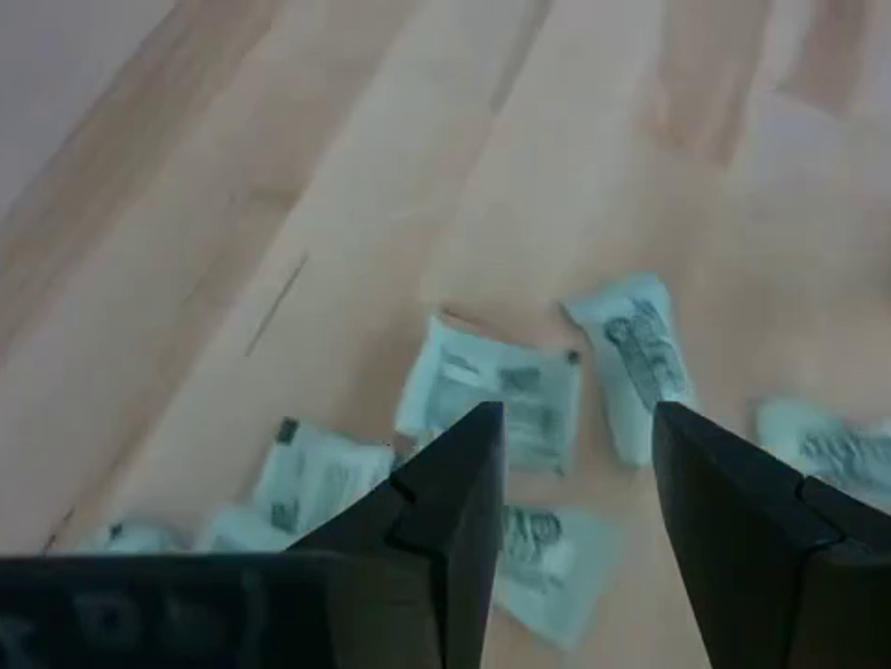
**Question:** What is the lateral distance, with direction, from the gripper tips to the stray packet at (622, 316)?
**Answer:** 16 millimetres right

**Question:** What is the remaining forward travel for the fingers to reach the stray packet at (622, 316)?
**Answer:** 79 millimetres

